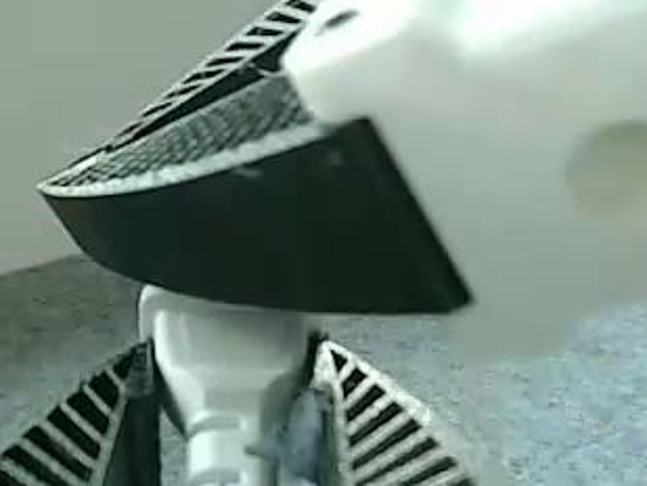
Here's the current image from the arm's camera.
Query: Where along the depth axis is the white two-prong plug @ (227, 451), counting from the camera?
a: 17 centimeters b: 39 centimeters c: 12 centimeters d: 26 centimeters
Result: c
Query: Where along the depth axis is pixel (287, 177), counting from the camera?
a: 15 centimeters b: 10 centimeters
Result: b
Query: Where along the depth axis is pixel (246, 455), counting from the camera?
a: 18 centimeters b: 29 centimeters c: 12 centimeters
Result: c
